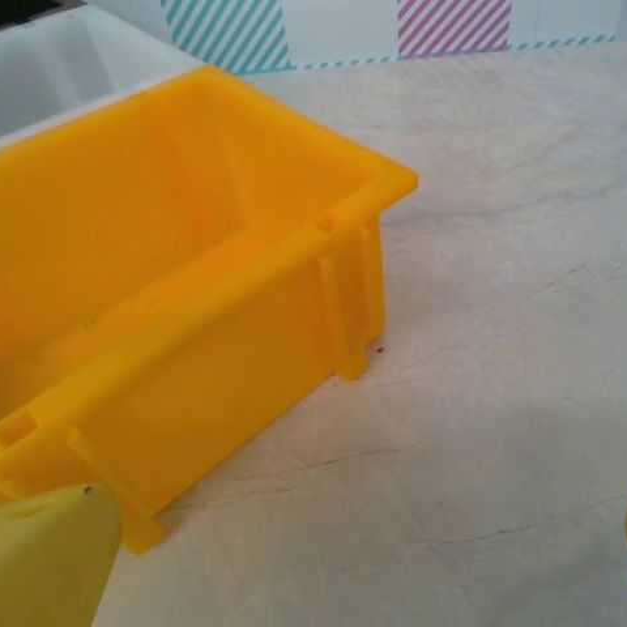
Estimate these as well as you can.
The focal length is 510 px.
which way does the orange-yellow bin @ (186, 261) need to move to get to the white bin @ (29, 79)? left or right?
left
Ignoring horizontal offset, is the white bin @ (29, 79) down or up from the orange-yellow bin @ (186, 261) in the frame?
up
